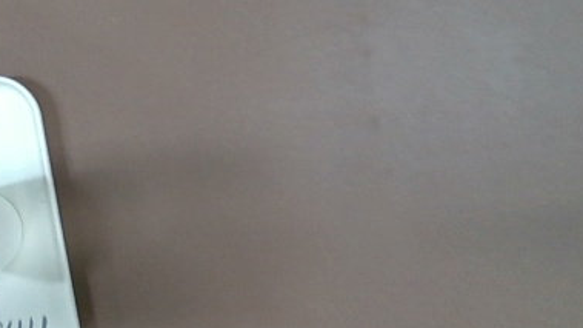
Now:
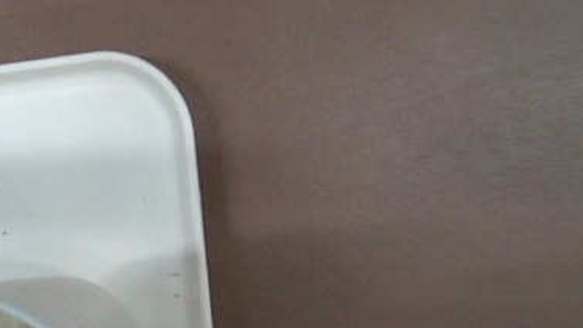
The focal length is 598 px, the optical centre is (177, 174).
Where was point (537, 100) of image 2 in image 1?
[212, 85]
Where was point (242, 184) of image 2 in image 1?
[70, 139]
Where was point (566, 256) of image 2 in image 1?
[233, 164]
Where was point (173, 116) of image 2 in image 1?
[30, 107]
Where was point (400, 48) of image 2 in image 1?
[143, 63]
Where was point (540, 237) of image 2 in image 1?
[220, 156]
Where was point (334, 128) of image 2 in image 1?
[114, 107]
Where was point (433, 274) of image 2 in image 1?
[169, 179]
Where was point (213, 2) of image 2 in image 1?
[48, 45]
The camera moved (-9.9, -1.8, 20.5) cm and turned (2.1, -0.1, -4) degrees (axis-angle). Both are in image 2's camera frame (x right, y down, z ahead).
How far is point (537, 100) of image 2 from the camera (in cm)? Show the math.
Same point in image 1: (212, 85)
Lens distortion: small
With the camera's turn undone = (212, 85) rotated by (-2.1, 0.1, 4) degrees = (218, 110)
Shift in x = 218 − 537 = -319 px
Pixels from centre = 218 − 177 = 41 px
Depth = (focal length × move right − pixels from centre × move ahead) / shift = (598 × (-9.9) − 41 × 20.5) / (-319) = (-5920.2 − 840.5) / (-319) = -6760.7 / (-319) = 21.2 cm
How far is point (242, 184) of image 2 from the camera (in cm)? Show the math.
Same point in image 1: (70, 139)
Lens distortion: small
With the camera's turn undone = (70, 139) rotated by (-2.1, 0.1, 4) degrees = (73, 154)
Shift in x = 73 − 242 = -169 px
Pixels from centre = 73 − 177 = -104 px
Depth = (focal length × move right − pixels from centre × move ahead) / shift = (598 × (-9.9) − (-104) × 20.5) / (-169) = (-5920.2 − (-2132)) / (-169) = -3788.2 / (-169) = 22.4 cm
